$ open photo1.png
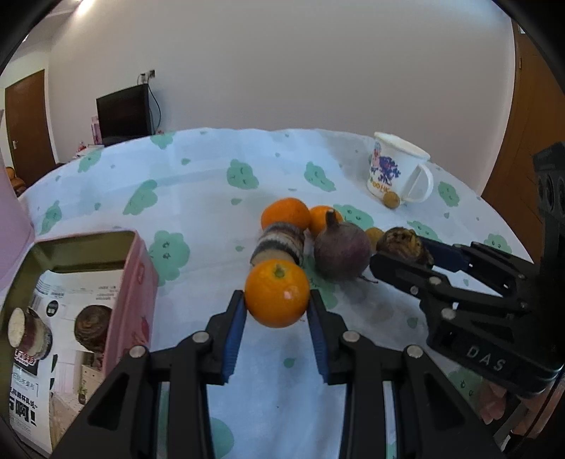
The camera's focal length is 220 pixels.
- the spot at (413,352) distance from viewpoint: 2.4 in
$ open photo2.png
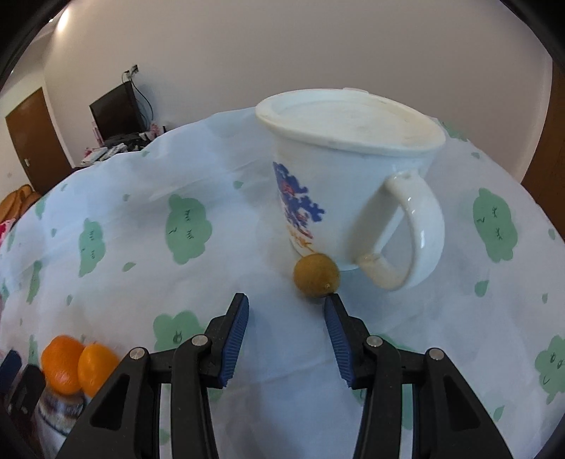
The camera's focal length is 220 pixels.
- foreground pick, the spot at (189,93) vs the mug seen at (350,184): the mug seen at (350,184)
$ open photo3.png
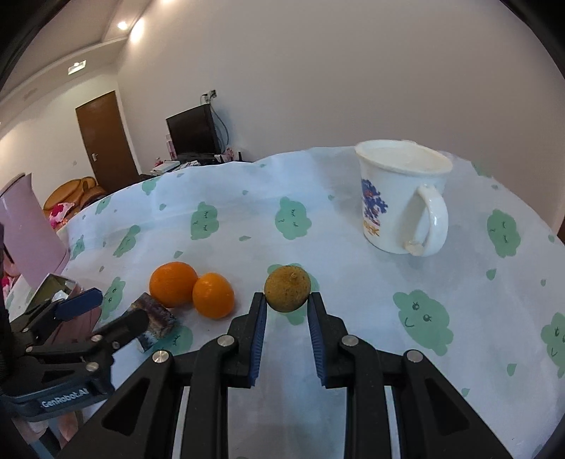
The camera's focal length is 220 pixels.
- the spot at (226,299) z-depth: 6.4 in
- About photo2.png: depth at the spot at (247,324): 4.7 in
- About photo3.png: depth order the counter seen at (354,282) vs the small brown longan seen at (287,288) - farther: the counter
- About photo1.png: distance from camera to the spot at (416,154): 9.6 in
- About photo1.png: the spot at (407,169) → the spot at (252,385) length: 12.7 in
